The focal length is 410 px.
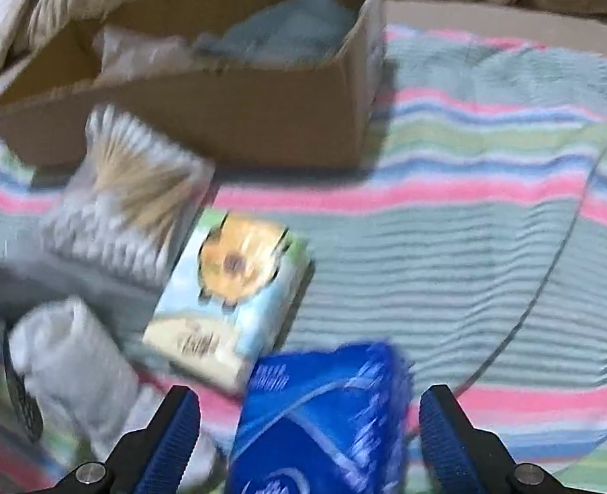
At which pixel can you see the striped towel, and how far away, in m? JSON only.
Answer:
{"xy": [551, 273], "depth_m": 0.145}

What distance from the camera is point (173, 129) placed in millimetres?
194

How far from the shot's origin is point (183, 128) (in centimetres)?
19.2

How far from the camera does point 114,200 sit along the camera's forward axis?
0.529 feet

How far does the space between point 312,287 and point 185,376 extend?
6.6 centimetres

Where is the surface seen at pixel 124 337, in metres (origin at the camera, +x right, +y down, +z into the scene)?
(-0.084, 0.041, 0.178)

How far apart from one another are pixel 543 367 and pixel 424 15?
339 mm

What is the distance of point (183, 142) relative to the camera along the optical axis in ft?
0.662

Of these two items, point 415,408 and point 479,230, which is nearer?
point 415,408

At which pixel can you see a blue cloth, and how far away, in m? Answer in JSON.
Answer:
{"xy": [289, 24], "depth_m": 0.214}

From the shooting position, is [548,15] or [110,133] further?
[548,15]

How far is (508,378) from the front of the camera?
0.430 feet

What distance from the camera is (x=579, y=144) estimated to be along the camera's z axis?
16.9 cm

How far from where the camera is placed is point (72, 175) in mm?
255

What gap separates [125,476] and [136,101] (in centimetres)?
16.5

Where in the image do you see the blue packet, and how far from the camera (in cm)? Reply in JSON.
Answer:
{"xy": [323, 461], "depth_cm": 10.5}

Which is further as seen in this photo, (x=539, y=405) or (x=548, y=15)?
(x=548, y=15)

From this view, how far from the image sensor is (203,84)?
0.531 ft

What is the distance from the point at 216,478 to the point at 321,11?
0.783 feet

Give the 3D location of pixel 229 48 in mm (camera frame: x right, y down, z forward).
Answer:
(-35, -96, 182)
